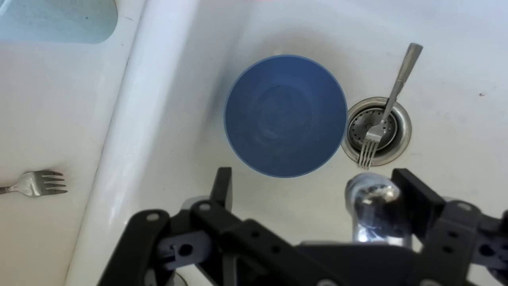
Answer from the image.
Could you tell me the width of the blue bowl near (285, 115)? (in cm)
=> 17.1
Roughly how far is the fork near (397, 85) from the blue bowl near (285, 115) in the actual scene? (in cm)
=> 17.8
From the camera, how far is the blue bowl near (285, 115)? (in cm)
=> 46.5
